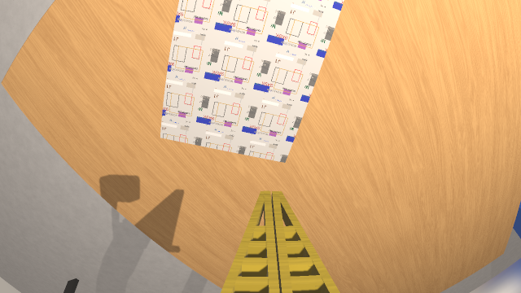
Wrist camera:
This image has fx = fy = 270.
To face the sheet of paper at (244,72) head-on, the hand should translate 0.9 in to the left and 0.2 in up.
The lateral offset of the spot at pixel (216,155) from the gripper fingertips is 2.9 in to the left.
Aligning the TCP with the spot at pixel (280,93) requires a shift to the right.
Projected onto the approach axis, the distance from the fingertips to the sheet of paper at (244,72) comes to 10.4 in.
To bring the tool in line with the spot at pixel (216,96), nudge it left.
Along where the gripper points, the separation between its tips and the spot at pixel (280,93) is 10.5 in.
